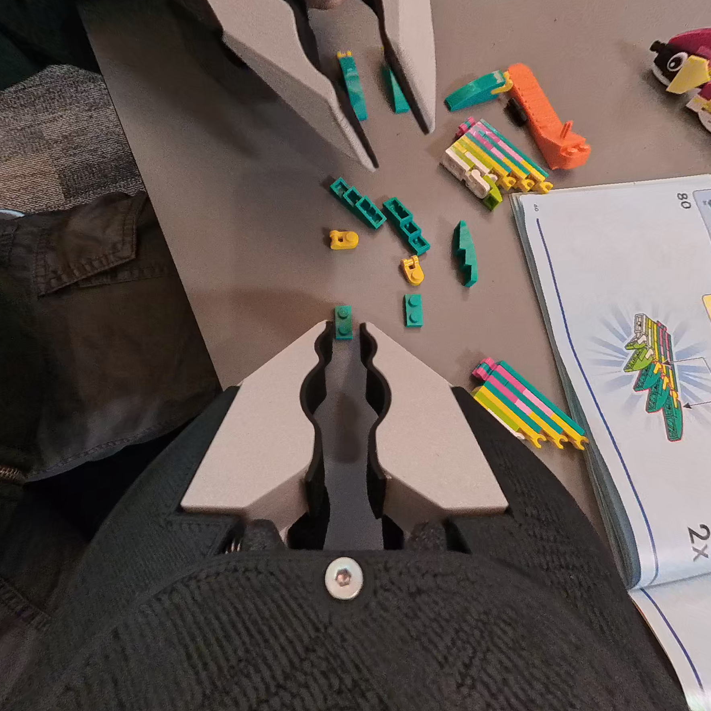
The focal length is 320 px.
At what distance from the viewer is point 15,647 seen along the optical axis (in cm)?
20.0

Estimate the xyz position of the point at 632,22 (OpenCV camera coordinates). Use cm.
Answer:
(18.1, -21.8, 21.5)

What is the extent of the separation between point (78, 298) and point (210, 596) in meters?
0.25

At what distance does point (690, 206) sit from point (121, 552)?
0.954 ft

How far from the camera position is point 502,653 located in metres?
0.04

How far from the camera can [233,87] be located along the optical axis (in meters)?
0.18

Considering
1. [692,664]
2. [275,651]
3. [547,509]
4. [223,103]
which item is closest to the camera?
[275,651]

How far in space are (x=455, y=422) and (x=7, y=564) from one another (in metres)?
0.32

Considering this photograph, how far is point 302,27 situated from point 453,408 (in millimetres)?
128

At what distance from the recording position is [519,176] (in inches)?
6.84

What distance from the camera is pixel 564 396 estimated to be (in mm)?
161

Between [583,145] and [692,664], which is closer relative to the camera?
[692,664]

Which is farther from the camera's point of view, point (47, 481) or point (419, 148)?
point (47, 481)

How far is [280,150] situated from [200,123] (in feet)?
0.15

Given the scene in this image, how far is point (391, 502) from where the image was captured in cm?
7.3

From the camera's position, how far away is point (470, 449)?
3.03 inches

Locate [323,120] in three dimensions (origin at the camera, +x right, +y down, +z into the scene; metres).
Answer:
(-0.011, -0.081, 0.111)

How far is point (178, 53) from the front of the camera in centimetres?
17.7

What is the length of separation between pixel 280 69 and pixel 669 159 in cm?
23.1

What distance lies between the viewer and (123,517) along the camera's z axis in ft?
0.20

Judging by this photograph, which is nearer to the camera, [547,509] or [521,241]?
[547,509]

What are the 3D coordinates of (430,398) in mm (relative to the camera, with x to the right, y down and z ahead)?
(21, 12, 92)

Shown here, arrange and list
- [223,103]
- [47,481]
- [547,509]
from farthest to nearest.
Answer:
[47,481] → [223,103] → [547,509]
